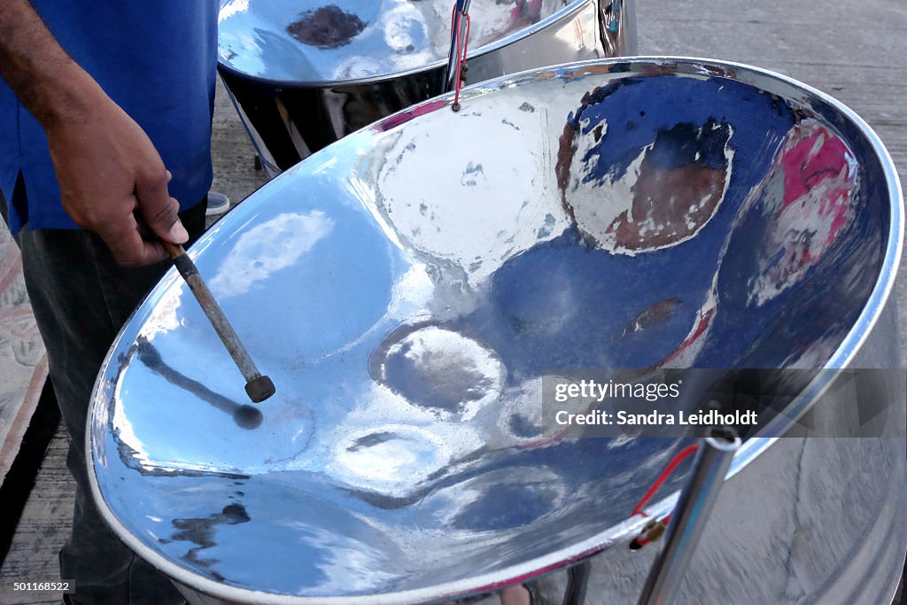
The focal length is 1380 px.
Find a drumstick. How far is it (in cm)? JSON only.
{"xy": [220, 325], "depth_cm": 105.7}
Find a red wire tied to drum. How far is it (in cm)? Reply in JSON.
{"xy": [459, 54], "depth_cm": 123.8}
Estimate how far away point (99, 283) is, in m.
1.251
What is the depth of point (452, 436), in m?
1.092
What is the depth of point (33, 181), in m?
1.157
